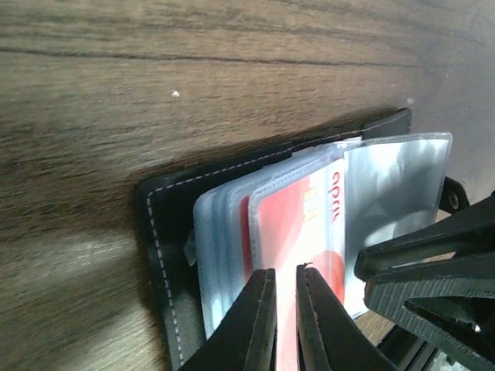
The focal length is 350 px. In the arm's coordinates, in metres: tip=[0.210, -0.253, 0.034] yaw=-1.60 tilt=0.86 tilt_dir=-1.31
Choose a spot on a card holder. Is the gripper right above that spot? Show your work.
Card holder: at (164, 197)
Spot straight below the gripper: (224, 257)
Error right in the image ~ -0.021 m
Error up in the image ~ 0.027 m
Image right, in the arm's axes = (cos(yaw), sin(yaw)) = (cos(-1.60), sin(-1.60)) = (-0.029, -1.000)
Image up, in the arm's axes = (-sin(yaw), cos(yaw)) = (1.000, -0.029)
Move = error right * image right + error up * image up = -0.021 * (-0.029, -1.000) + 0.027 * (1.000, -0.029) = (0.028, 0.020) m
Goal = tip + move = (0.210, -0.253) + (0.028, 0.020) = (0.238, -0.233) m
Length of the move = sqrt(0.028**2 + 0.020**2) = 0.034 m
Lined up (within 0.02 m)? 0.034 >= 0.02, so no
